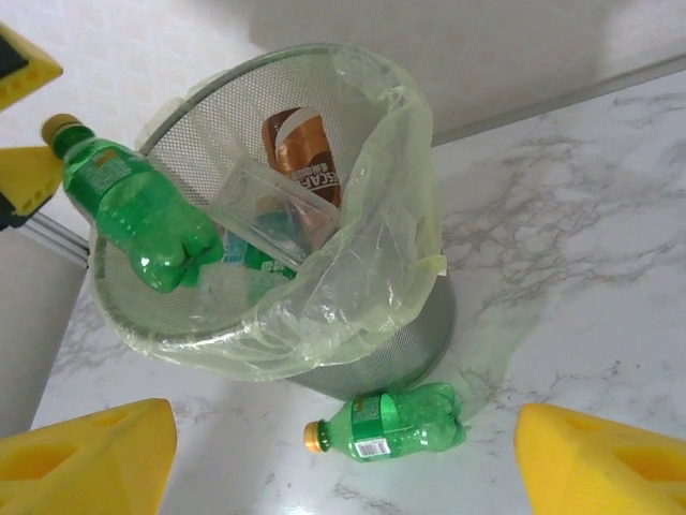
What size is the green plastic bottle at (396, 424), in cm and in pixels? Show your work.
Real size ≈ 15.8 cm
Opposite edges: (306, 444), (459, 412)
Size in the image = √((459 − 306)² + (444 − 412)²) = 156 px
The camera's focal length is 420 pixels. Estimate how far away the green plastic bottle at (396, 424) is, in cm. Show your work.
Depth = focal length × real size ÷ size in the image = 420 × 15.8 ÷ 156 = 42.5 cm
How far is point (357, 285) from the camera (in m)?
0.212
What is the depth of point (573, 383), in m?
0.399
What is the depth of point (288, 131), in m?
0.363
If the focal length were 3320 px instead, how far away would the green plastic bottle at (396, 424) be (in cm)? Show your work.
Depth = focal length × real size ÷ size in the image = 3320 × 15.8 ÷ 156 = 336.3 cm
